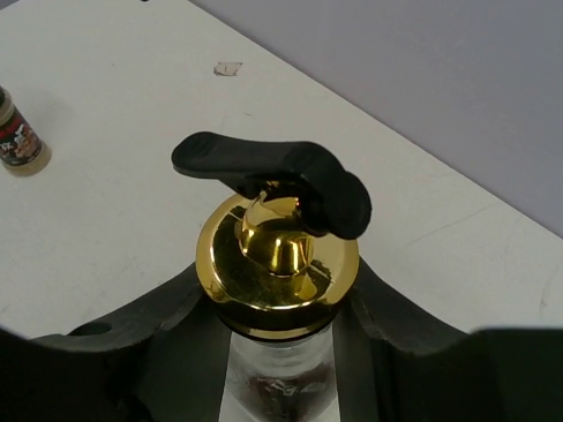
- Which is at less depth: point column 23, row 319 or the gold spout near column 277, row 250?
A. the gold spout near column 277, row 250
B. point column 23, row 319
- A
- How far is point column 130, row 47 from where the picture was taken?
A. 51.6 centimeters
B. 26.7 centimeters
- A
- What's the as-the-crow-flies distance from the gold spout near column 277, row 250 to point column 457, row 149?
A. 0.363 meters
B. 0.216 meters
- A
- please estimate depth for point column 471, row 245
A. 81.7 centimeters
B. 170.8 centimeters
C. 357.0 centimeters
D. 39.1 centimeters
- D
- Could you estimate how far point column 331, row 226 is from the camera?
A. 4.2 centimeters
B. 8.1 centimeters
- B
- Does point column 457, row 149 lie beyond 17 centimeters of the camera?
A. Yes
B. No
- A
